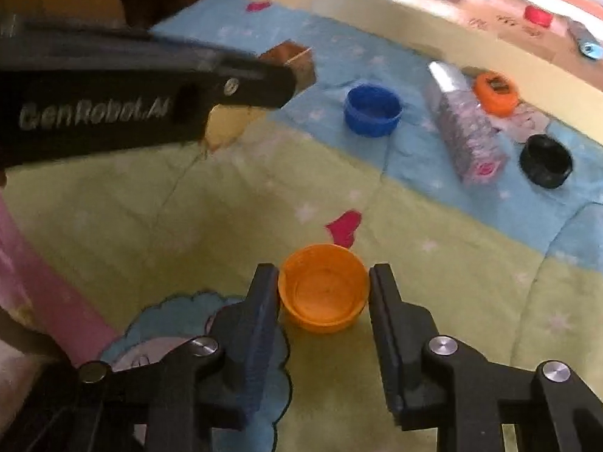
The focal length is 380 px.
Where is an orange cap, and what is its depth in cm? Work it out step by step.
Position in the image: (325, 286)
Endpoints: (323, 243), (323, 333)
Apparent size = 333 - 243 = 90 px
Actual size ≈ 3.0 cm
Distance = focal length * actual size / apparent size = 380 * 3.0 / 90 = 12.7 cm
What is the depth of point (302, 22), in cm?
26.9
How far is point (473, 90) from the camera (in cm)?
21.3
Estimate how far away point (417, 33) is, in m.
0.24
